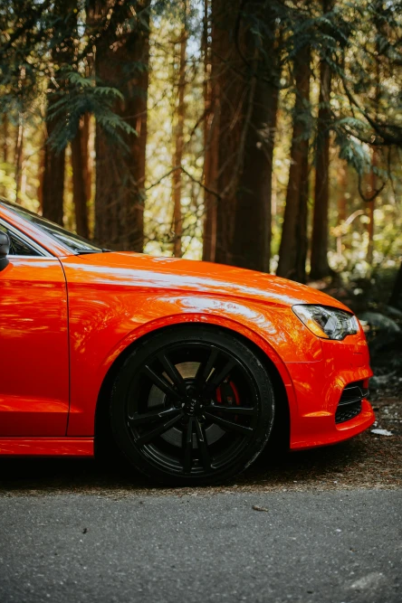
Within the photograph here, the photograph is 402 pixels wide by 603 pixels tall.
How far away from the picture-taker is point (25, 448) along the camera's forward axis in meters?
3.70

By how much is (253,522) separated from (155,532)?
18.5 inches

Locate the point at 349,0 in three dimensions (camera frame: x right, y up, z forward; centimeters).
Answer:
(161, 327, 759)

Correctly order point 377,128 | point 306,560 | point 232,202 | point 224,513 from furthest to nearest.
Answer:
point 232,202, point 377,128, point 224,513, point 306,560

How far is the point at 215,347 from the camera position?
377 centimetres

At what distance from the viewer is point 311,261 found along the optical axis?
60.8 feet

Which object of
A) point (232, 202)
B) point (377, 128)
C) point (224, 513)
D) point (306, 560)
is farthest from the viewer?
point (232, 202)

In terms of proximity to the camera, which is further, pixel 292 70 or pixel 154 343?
pixel 292 70

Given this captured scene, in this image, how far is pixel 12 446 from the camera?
3703mm

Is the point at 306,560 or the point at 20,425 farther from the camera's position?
the point at 20,425

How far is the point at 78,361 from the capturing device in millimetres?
3694

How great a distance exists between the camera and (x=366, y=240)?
28.1 meters

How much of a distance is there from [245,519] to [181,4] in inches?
233

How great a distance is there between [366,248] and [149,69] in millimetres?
20022

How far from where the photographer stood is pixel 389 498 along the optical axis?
3.62 meters

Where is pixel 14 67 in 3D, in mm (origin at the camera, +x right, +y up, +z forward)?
(-1994, 2499, 7393)

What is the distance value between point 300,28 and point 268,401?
4.47 metres

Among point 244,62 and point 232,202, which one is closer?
point 244,62

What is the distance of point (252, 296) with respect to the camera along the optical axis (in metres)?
3.89

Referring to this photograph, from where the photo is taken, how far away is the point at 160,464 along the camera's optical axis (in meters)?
3.78

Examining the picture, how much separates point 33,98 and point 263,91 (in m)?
3.11

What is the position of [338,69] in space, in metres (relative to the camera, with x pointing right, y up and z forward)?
(1.41, 2.39, 7.19)

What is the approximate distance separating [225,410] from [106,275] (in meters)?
0.99
